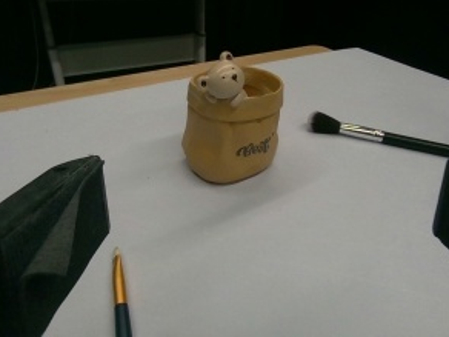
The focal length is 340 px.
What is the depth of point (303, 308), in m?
0.19
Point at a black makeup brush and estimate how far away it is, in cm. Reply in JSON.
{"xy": [323, 125], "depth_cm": 35.9}
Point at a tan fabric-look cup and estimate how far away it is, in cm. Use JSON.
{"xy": [231, 133], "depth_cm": 25.5}
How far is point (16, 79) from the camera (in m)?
1.49
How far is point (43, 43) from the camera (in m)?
1.45
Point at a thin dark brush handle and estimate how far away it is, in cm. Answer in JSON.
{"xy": [408, 142], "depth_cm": 34.5}
